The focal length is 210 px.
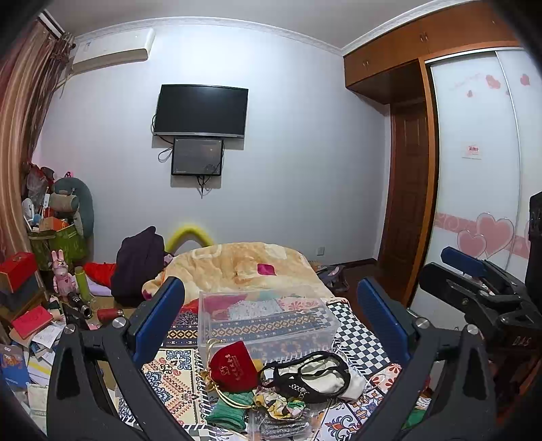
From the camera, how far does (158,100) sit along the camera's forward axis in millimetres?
1262

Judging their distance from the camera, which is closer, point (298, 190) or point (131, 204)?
point (131, 204)

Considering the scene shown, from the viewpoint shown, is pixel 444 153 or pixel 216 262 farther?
pixel 444 153

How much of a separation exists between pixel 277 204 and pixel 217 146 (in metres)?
0.719

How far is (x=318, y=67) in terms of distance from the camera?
170.2 cm

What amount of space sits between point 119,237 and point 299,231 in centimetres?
165.2

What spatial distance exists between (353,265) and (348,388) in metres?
2.294

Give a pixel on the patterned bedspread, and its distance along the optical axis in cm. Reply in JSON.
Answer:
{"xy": [172, 376], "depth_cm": 25.4}

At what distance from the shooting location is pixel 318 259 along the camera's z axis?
7.023 feet

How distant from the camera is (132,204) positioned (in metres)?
1.412

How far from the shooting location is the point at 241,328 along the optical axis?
41.0 centimetres

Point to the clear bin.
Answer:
(268, 322)

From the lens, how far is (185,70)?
1319 millimetres

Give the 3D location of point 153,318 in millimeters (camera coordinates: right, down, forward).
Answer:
(-51, 43, 73)

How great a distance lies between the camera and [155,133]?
1.320 meters

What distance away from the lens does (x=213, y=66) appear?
4.566ft

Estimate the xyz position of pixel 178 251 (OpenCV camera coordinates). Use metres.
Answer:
(-0.777, 0.270, 1.609)

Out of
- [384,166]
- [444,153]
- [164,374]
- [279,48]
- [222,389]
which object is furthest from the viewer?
[384,166]

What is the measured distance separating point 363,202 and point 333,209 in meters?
0.437
